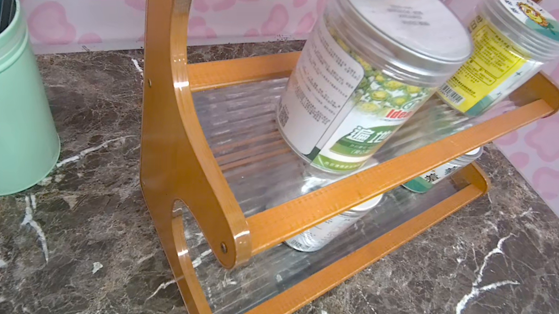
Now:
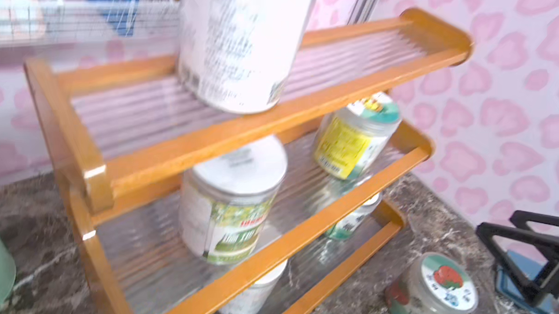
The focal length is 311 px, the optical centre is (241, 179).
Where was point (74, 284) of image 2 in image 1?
[122, 175]
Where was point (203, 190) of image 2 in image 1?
[361, 49]
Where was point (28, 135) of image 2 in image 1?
[81, 0]
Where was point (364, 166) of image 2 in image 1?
[493, 101]
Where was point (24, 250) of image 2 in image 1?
[70, 127]
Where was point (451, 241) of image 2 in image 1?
[529, 221]
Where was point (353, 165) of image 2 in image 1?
[482, 95]
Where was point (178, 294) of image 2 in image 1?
[277, 194]
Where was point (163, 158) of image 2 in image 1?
out of view
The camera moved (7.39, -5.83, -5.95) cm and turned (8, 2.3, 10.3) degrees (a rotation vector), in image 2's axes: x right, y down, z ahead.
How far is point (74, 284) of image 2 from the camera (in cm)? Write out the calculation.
In image 1: (122, 175)
Lens distortion: small, but non-square pixels can throw off triangulation
Estimated depth ≈ 40.6 cm
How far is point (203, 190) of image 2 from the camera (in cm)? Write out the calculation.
In image 1: (361, 49)
Lens distortion: small, but non-square pixels can throw off triangulation
Estimated depth ≈ 23.3 cm
